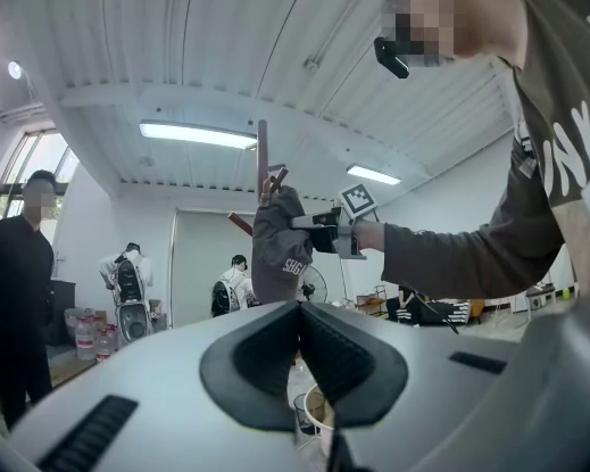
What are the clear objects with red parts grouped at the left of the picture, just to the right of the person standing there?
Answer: Plastic bottles
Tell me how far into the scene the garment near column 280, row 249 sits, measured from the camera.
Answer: 0.33 m.
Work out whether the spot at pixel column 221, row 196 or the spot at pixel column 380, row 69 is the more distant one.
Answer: The spot at pixel column 221, row 196.
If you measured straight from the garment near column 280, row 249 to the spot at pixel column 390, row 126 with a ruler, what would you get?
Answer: 2.51 m.
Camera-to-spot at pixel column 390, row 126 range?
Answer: 1.87 m.
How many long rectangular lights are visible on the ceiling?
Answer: There are two long rectangular lights on the ceiling.
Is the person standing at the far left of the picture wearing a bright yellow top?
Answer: No, that person is wearing a black top.
